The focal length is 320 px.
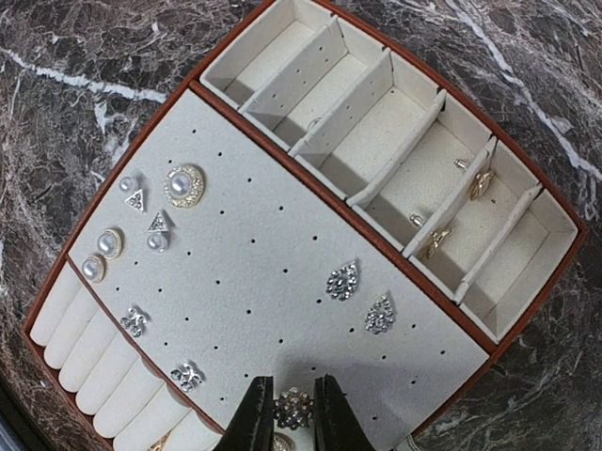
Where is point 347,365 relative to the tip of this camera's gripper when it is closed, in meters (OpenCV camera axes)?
(0.018, -0.006, 0.005)

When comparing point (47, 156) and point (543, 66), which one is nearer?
point (543, 66)

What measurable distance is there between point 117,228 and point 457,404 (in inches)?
6.25

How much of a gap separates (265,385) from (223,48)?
0.118m

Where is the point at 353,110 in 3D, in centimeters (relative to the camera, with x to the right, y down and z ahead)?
(2.2, -4.2, 11.0)

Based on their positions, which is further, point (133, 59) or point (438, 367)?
point (133, 59)

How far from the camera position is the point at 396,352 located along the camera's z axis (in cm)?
9.6

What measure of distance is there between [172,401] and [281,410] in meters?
0.060

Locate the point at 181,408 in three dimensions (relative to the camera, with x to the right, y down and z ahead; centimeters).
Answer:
(-4.3, 7.0, 10.6)

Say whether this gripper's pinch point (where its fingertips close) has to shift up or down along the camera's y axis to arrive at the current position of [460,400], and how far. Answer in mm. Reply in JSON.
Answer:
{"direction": "down", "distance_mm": 23}

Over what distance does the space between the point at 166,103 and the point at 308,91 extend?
5.7 centimetres

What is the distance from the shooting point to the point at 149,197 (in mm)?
111

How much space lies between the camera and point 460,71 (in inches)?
4.63

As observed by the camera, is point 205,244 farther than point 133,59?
No

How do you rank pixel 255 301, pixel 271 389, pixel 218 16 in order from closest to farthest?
pixel 271 389 → pixel 255 301 → pixel 218 16

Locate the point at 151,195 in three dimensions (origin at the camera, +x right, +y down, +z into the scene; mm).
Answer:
(-52, -11, 111)

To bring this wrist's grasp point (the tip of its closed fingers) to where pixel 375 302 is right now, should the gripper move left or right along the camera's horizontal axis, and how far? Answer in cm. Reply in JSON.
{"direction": "right", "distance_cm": 2.6}

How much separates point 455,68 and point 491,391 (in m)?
0.143

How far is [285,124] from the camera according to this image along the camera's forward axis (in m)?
0.124

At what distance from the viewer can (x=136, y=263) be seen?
111 mm

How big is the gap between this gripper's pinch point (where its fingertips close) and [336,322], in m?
0.026

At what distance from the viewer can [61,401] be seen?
0.142 meters

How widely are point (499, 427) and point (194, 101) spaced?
193 millimetres

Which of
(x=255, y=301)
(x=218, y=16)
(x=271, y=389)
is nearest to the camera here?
(x=271, y=389)

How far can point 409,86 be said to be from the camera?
110mm

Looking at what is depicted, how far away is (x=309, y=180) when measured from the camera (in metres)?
0.103

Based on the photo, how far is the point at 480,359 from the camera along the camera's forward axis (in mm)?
91
